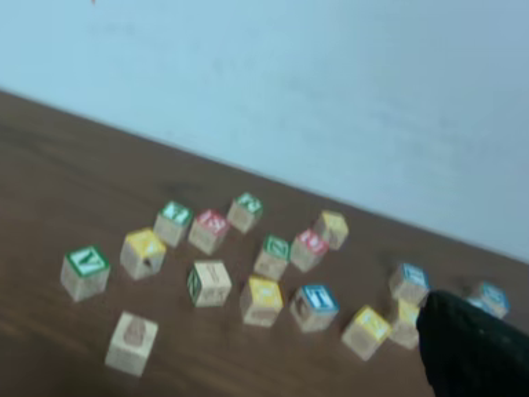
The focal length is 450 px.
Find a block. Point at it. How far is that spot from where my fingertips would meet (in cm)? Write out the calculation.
Where the fingertips would meet: pixel (195, 317), depth: about 9.5 cm
Block: pixel (134, 335), depth: about 34.2 cm
Ahead = object depth - fingertip depth = 34.2 - 9.5 = 24.7 cm
Right of the fingertips: about -5.0 cm
Down from the fingertips: about 10.1 cm
Straight-line distance = sqrt(ahead^2 + right^2 + down^2) = sqrt(24.7^2 + (-5.0)^2 + 10.1^2) = 27.1 cm
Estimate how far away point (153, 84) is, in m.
0.613
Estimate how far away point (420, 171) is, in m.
0.624
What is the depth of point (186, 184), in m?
0.582
